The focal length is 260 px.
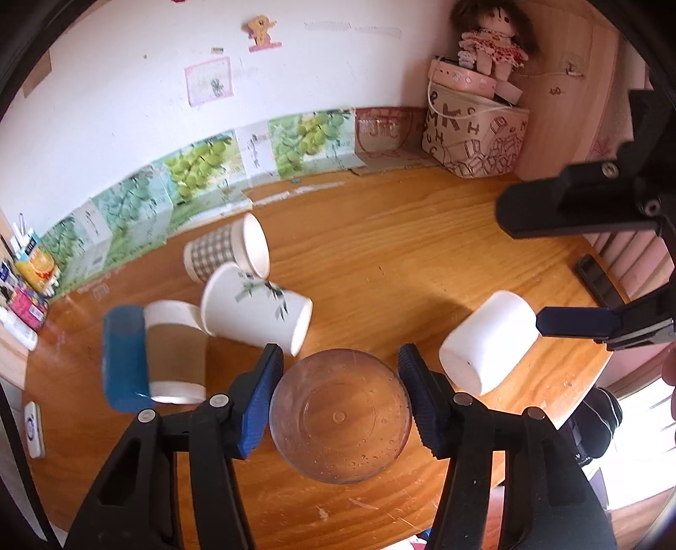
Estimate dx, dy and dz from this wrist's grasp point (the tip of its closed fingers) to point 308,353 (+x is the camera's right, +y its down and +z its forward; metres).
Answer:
(-0.029, 0.031, 0.109)

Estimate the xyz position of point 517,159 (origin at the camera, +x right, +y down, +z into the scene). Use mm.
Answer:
(397, -275, 429)

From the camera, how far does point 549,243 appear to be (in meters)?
0.327

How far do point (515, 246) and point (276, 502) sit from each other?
42.8cm

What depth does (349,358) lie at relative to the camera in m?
0.096

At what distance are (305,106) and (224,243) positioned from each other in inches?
11.45

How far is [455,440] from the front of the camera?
6.1cm

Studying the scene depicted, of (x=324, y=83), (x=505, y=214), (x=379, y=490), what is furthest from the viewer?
(x=324, y=83)

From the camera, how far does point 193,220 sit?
368 millimetres

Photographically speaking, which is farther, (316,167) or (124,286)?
(316,167)

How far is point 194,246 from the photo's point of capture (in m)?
0.254

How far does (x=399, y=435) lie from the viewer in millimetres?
78

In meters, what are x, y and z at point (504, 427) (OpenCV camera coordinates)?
(0.052, 0.045, 0.060)

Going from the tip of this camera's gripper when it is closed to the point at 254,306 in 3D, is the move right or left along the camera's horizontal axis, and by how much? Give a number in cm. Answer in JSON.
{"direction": "left", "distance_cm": 6.7}

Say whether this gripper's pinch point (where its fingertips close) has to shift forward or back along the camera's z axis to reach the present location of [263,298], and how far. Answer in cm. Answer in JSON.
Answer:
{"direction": "forward", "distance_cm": 7.6}

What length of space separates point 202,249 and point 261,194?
185mm

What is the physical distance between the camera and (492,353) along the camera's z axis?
6.95 inches

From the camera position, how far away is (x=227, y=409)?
0.069 metres

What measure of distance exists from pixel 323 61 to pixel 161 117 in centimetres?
27.4

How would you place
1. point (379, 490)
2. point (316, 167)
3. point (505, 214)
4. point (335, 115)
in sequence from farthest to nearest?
point (316, 167), point (335, 115), point (379, 490), point (505, 214)

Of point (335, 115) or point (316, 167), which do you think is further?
point (316, 167)

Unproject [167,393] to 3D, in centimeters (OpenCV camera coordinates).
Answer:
(-13.8, 8.9, 16.2)

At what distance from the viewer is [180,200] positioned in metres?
0.401

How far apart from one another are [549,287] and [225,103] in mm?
554

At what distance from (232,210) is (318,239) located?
0.159m

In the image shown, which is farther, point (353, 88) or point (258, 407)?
point (353, 88)

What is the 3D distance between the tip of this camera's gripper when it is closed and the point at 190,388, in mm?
140
